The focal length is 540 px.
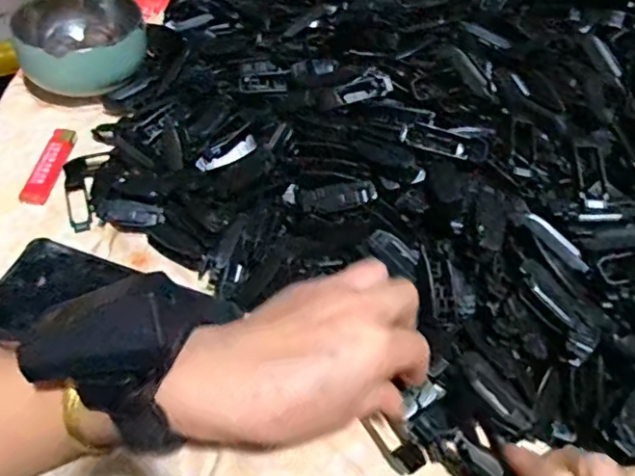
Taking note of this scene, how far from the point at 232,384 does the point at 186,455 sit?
9.7 centimetres

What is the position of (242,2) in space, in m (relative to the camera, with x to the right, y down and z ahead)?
(-0.069, -0.217, 0.469)

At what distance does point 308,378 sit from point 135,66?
1.177 ft

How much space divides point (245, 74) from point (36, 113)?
20.6cm

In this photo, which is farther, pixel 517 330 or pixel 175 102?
pixel 175 102

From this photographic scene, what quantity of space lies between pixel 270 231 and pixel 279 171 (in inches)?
1.97

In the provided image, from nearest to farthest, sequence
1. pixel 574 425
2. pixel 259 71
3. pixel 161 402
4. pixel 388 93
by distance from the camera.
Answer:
pixel 161 402 < pixel 574 425 < pixel 388 93 < pixel 259 71

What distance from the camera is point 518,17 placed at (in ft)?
1.36

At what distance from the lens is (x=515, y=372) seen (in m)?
0.35

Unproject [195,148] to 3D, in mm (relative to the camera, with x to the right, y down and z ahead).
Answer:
(-97, -71, 413)

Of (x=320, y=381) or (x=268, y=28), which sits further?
(x=268, y=28)

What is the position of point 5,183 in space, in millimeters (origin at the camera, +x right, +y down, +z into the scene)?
(-255, -44, 418)

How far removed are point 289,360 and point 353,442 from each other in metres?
0.11

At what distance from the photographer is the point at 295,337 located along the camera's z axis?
26.2 centimetres

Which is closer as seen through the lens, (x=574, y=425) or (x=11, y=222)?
(x=574, y=425)

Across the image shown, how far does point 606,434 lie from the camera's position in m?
0.33

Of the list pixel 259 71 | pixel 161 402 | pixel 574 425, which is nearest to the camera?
pixel 161 402

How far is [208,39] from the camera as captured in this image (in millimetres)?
464

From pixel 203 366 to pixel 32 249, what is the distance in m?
0.20

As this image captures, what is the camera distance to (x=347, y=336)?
0.27m

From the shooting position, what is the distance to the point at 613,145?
1.207 feet

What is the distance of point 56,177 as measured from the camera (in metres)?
0.42

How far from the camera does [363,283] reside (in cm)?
29.2
